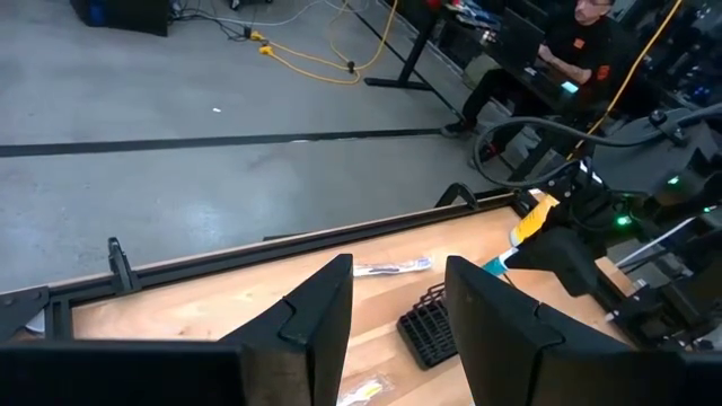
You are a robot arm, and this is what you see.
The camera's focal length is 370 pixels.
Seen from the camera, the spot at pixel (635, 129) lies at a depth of 0.309 m.
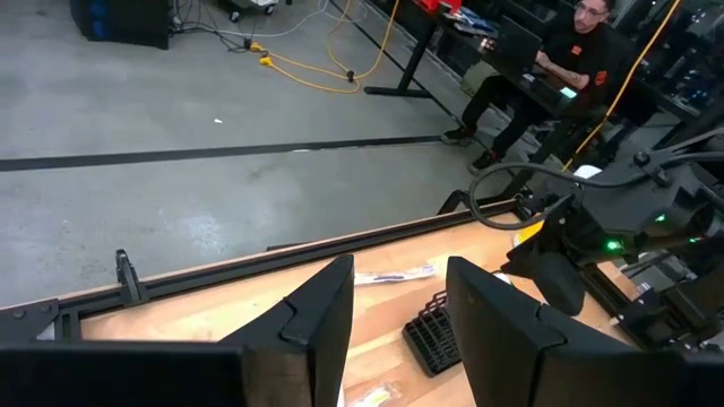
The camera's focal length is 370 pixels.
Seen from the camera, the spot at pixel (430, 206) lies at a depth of 2.230 m.
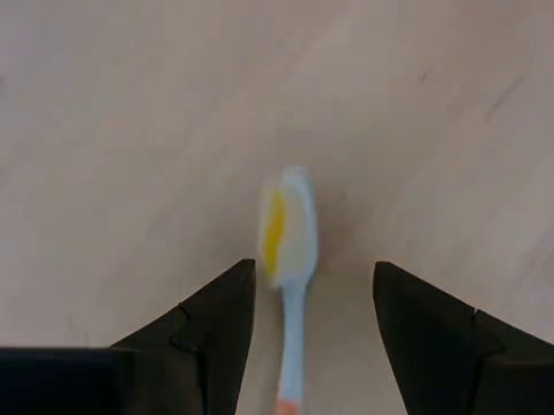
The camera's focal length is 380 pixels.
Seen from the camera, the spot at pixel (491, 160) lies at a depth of 0.120 m.
